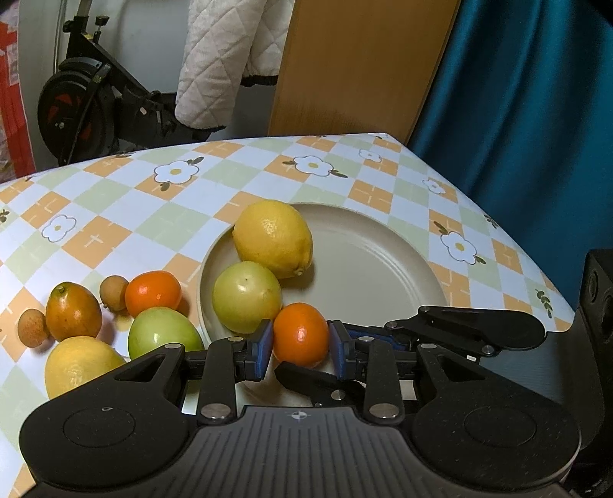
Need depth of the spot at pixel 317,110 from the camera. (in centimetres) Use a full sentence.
The spot at pixel 317,110 lies at roughly 55 centimeters from the camera.
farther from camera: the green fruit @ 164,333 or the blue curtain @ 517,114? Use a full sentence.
Of the green fruit @ 164,333 and the blue curtain @ 517,114, the more distant from the viewpoint is the blue curtain.
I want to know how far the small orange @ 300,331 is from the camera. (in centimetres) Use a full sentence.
The depth of the small orange @ 300,331 is 16 centimeters.
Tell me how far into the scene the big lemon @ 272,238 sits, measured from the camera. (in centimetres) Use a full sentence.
Looking through the camera, the big lemon @ 272,238 is about 19 centimeters away.
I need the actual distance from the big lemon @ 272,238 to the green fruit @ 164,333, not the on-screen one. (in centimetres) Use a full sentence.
The straight-line distance between the big lemon @ 272,238 and the green fruit @ 164,333 is 9 centimeters.
